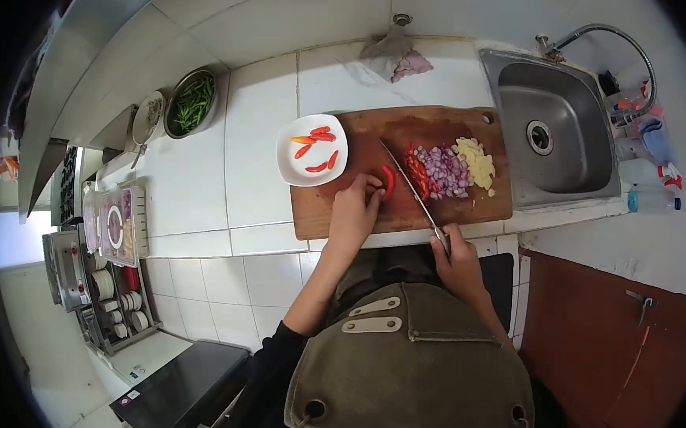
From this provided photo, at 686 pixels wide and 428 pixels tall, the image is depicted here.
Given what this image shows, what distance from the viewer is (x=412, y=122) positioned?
1.314 ft

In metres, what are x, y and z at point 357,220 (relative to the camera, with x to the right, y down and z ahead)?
(0.021, 0.009, 0.343)

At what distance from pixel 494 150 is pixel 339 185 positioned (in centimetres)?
30.4

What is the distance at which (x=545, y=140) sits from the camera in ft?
1.674

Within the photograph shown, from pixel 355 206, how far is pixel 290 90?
0.315m

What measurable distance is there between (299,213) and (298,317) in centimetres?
18.6

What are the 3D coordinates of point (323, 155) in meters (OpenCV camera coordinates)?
(-0.034, -0.102, 0.411)

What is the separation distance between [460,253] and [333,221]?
7.75 inches

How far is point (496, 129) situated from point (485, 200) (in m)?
0.148

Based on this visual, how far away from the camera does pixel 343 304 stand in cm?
39.9

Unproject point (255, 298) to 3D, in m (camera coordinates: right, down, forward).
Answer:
(-0.582, 0.554, 1.448)

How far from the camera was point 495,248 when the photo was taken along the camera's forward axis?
4.043 ft

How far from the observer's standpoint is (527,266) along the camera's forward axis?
3.895 feet

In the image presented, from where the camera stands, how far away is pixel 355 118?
414 mm

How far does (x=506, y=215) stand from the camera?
37.8 cm

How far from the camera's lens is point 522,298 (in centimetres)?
120.3

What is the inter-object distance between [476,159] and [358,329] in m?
0.336

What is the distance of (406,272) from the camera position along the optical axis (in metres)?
0.401
